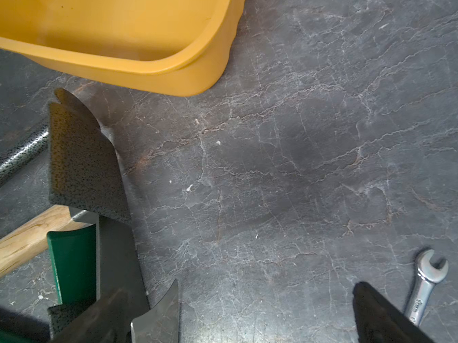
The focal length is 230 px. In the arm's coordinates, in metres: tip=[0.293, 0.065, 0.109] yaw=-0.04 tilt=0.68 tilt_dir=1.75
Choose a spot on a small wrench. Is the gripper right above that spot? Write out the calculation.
Small wrench: pixel (431, 274)
Where the gripper would land: (260, 266)
Offset right in the image ≈ 0.126 m
Offset up in the image ≈ 0.000 m
Image right, in the arm's axes = (cos(yaw), sin(yaw)) = (cos(-0.04), sin(-0.04)) = (0.999, -0.040)
Image up, in the arm's axes = (-sin(yaw), cos(yaw)) = (0.040, 0.999)
Move = offset right * image right + offset up * image up = 0.126 * (0.999, -0.040) + 0.000 * (0.040, 0.999) = (0.126, -0.005) m
Goal = tip + move = (0.293, 0.065) + (0.126, -0.005) = (0.419, 0.060) m
Length of the move = sqrt(0.126^2 + (-0.005)^2) = 0.126 m
Lined up (within 0.02 m)? 0.126 >= 0.02, so no
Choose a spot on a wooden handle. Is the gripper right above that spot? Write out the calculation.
Wooden handle: pixel (24, 243)
Where the gripper would land: (260, 266)
Offset right in the image ≈ -0.198 m
Offset up in the image ≈ 0.015 m
Image right, in the arm's axes = (cos(yaw), sin(yaw)) = (cos(-0.04), sin(-0.04)) = (0.999, -0.040)
Image up, in the arm's axes = (-sin(yaw), cos(yaw)) = (0.040, 0.999)
Move = offset right * image right + offset up * image up = -0.198 * (0.999, -0.040) + 0.015 * (0.040, 0.999) = (-0.197, 0.023) m
Goal = tip + move = (0.293, 0.065) + (-0.197, 0.023) = (0.096, 0.088) m
Length of the move = sqrt((-0.197)^2 + 0.023^2) = 0.198 m
Lined up (within 0.02 m)? 0.198 >= 0.02, so no
